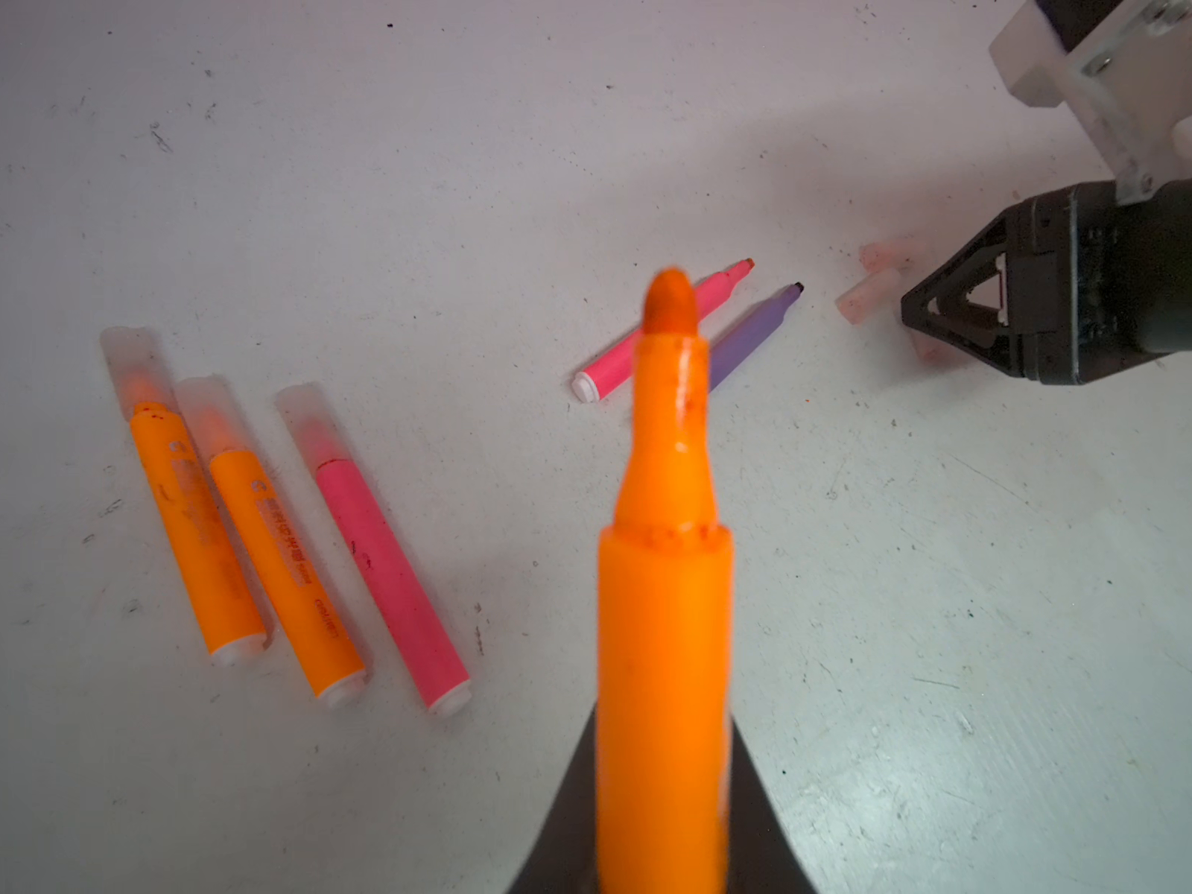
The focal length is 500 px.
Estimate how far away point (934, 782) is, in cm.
19.5
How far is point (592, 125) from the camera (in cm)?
30.8
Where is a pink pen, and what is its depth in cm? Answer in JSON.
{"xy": [421, 638], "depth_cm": 17.4}
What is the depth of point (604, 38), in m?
0.34
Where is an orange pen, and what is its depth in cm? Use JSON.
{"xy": [336, 675], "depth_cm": 16.5}
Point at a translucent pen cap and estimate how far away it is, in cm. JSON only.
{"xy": [127, 346], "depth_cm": 19.9}
